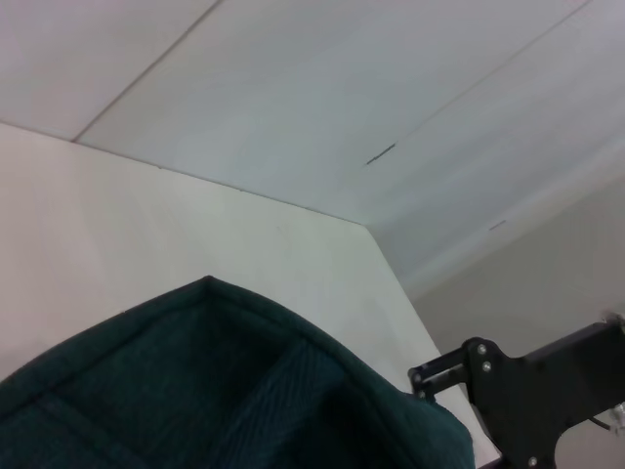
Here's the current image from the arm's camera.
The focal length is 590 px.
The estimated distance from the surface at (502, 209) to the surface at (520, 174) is 16.6 centimetres.
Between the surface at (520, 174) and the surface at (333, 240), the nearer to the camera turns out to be the surface at (333, 240).
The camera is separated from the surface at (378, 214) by 93.1 centimetres.
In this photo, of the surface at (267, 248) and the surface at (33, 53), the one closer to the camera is the surface at (33, 53).
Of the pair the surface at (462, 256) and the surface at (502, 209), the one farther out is the surface at (462, 256).
